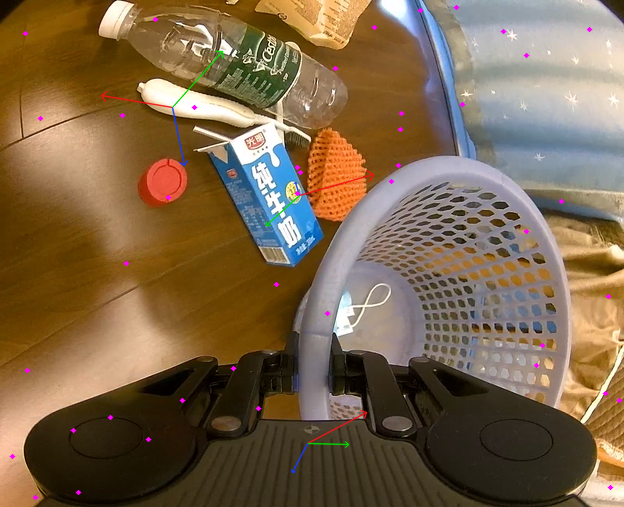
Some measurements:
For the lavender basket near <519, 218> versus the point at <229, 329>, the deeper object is the point at <229, 329>.
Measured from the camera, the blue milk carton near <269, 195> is 0.224 m away.
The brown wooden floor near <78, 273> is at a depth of 0.160 m.
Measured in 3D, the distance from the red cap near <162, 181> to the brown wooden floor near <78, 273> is 0.092 m.
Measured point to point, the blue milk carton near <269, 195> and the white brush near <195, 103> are 0.098 m apart.
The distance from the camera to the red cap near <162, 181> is 0.177 m.
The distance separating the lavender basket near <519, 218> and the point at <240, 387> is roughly 0.200 m.
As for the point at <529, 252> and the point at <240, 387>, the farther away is the point at <529, 252>.
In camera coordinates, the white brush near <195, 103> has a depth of 0.189 m.
